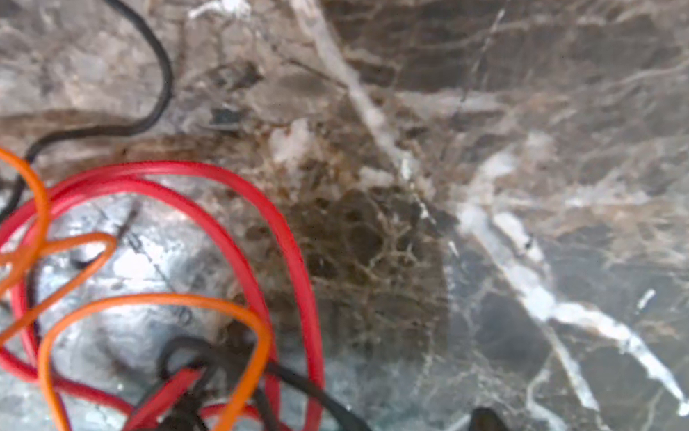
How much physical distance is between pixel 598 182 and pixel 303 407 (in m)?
0.082

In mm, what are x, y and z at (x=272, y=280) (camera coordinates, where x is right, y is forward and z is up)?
(-16, 103, -13)

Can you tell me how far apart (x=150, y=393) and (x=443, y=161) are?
8.2cm

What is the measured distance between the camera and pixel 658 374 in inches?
4.66

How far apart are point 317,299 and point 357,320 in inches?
0.41

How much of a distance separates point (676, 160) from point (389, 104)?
6.1 cm

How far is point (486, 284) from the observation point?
106mm

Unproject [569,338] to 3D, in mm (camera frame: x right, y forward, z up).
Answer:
(52, 113, -26)

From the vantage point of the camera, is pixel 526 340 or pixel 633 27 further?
pixel 526 340

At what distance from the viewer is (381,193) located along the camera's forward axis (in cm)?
9.6

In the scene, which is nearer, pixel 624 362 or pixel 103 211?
pixel 103 211

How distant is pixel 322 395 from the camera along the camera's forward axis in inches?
4.05

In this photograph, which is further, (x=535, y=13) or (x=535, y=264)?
(x=535, y=264)

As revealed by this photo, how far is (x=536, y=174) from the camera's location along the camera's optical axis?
9.6 centimetres

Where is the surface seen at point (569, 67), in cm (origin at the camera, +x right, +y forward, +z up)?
(4.3, 8.8, 2.7)

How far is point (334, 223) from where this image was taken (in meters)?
0.098

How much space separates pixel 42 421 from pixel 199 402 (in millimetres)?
39

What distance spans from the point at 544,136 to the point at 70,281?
101 mm

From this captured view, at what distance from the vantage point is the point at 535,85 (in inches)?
3.52

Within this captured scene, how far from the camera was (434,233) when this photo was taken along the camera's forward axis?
100 millimetres

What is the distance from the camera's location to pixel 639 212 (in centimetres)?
10.1
